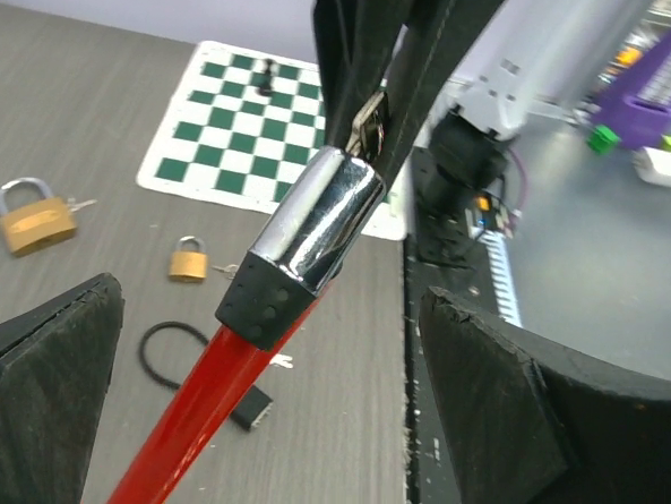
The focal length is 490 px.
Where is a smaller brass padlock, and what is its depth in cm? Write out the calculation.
Position in the image: (188, 261)
Edge pixels: (171, 258), (207, 258)
Apparent size = 207 - 171 = 36 px
Real size: about 3.8 cm
Distance = focal length * real size / apparent size = 490 * 3.8 / 36 = 51.7 cm
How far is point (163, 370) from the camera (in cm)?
45.9
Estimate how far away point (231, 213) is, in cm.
58.8
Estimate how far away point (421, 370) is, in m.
0.499
